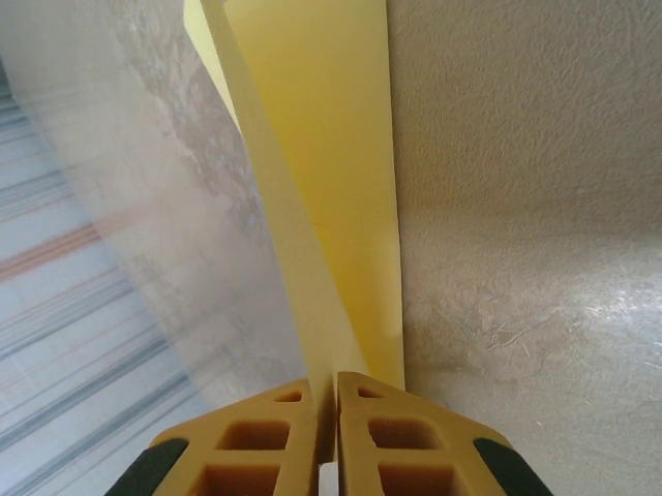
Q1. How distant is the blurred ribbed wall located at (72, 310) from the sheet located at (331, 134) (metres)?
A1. 0.668

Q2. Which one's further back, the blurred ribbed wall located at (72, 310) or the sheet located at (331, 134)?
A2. blurred ribbed wall

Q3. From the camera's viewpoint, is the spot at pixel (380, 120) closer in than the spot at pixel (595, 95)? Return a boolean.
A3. false

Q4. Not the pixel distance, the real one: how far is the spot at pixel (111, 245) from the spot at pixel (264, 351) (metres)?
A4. 0.433

